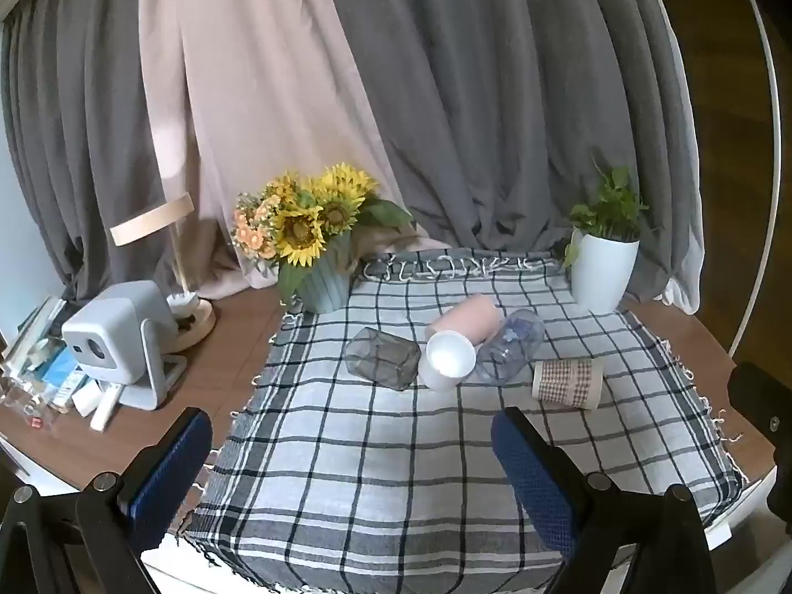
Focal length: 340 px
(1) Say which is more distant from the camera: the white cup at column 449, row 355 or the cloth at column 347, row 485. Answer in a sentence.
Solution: Of the white cup at column 449, row 355 and the cloth at column 347, row 485, the one with the larger depth is the white cup.
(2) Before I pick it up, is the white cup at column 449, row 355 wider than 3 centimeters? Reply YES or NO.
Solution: YES.
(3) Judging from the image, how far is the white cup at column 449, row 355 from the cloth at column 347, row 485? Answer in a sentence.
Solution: distance from the white cup at column 449, row 355 to the cloth at column 347, row 485 is roughly 20.2 centimeters
